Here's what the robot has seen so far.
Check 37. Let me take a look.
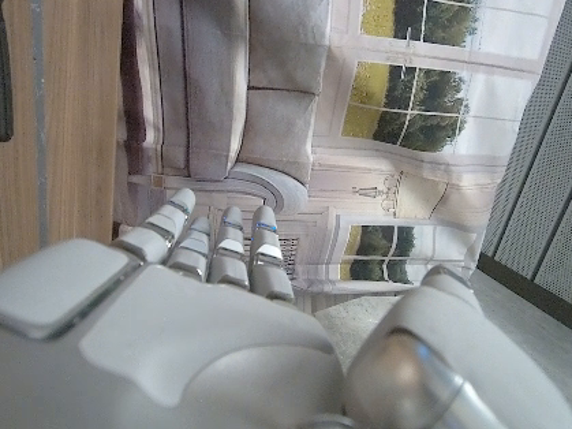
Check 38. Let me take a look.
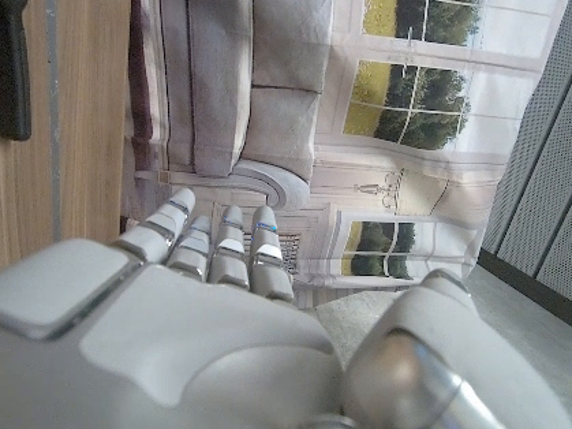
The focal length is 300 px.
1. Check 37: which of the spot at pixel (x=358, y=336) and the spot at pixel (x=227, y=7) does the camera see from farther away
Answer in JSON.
{"value": "spot at pixel (x=358, y=336)"}
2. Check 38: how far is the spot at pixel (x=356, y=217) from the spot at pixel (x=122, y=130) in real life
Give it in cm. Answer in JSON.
{"value_cm": 54.3}
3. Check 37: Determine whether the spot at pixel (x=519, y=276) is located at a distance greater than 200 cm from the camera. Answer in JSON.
{"value": false}
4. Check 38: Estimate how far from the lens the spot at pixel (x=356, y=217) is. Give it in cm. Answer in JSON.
{"value_cm": 74.7}
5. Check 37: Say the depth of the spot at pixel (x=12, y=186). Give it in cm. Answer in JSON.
{"value_cm": 30.4}
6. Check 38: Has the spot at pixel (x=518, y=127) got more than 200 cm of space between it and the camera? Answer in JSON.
{"value": false}
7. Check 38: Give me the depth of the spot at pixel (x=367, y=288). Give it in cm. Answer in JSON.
{"value_cm": 79.5}
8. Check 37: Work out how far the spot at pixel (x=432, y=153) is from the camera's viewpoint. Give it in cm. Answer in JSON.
{"value_cm": 67.9}
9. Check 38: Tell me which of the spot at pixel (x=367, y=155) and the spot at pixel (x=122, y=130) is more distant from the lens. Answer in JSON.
{"value": "spot at pixel (x=367, y=155)"}
